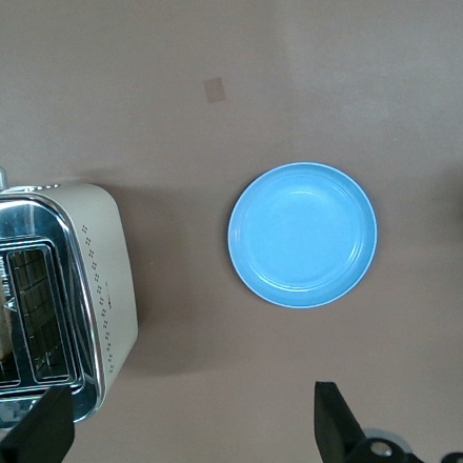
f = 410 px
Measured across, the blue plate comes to 0.20 m.
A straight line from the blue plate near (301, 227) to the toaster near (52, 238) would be 0.32 m long.
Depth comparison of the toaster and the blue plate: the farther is the blue plate.
